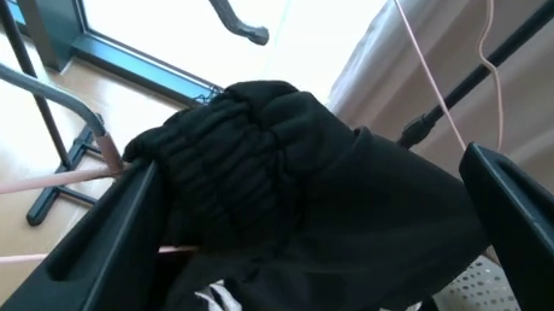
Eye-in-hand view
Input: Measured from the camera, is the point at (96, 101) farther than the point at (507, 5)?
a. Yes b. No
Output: a. Yes
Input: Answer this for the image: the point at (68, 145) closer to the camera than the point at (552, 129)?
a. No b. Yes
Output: a. No
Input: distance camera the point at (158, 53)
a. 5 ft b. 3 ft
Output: a. 5 ft
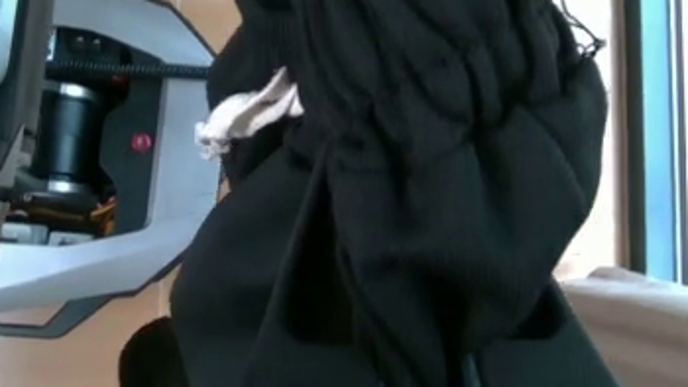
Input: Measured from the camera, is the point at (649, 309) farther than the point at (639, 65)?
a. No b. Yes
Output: a. No
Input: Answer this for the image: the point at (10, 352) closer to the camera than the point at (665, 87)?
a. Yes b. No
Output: a. Yes
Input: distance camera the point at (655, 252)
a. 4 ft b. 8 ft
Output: a. 4 ft
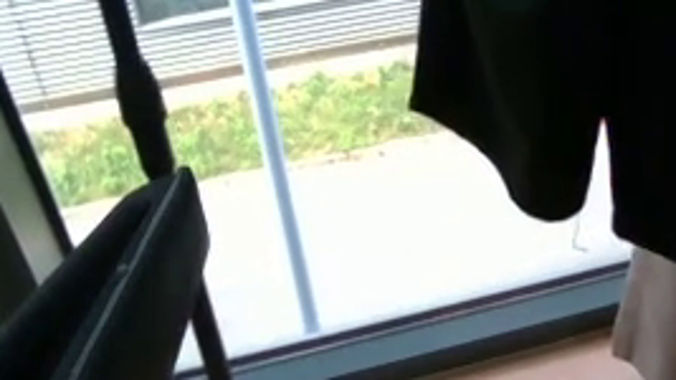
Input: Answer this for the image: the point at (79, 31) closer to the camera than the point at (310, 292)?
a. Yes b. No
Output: a. Yes
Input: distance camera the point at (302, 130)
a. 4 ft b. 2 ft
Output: a. 4 ft
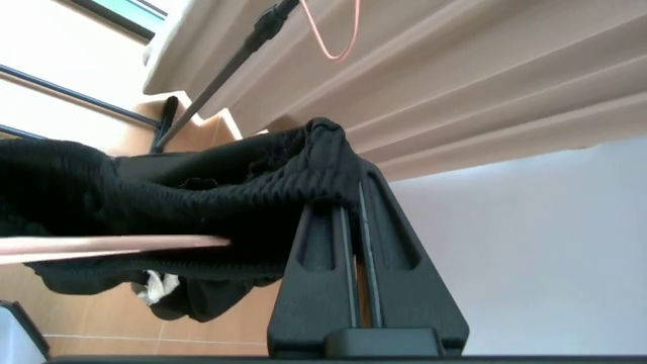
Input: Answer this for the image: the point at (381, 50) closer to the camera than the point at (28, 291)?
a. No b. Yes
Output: b. Yes
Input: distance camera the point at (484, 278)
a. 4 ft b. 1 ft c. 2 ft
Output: a. 4 ft
